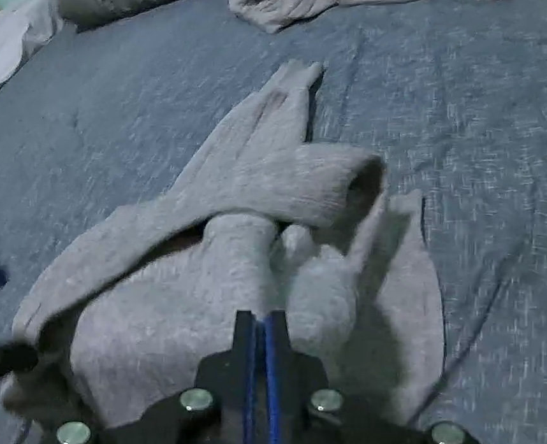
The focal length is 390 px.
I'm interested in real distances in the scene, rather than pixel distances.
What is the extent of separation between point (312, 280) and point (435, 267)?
12.7cm

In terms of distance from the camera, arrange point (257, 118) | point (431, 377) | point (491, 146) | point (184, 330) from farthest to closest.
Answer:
point (257, 118)
point (491, 146)
point (431, 377)
point (184, 330)

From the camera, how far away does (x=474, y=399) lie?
0.20 m

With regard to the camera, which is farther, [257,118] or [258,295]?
[257,118]

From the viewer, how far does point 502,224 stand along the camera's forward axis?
0.26 meters

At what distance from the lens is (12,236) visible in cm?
42.4

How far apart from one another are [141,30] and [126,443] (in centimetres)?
80.5

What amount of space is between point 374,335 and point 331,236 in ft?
0.23

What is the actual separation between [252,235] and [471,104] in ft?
0.91

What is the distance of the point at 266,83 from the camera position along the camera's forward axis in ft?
1.37

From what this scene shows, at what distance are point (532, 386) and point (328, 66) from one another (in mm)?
379

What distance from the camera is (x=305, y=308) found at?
163 mm

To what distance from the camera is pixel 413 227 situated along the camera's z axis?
0.876ft

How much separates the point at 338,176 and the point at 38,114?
64.1 centimetres

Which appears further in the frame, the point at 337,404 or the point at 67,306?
the point at 67,306

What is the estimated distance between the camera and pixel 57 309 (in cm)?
17.2

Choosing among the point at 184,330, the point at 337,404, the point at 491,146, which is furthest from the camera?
the point at 491,146

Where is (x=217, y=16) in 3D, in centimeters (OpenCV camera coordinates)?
(-9.5, -36.1, 61.5)

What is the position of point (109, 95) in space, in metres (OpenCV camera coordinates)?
(-0.253, -0.198, 0.550)

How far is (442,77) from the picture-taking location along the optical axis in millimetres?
361

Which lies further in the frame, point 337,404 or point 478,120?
point 478,120

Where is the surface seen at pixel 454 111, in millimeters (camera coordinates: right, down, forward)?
(172, -103, 331)

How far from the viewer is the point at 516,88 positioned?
0.33m
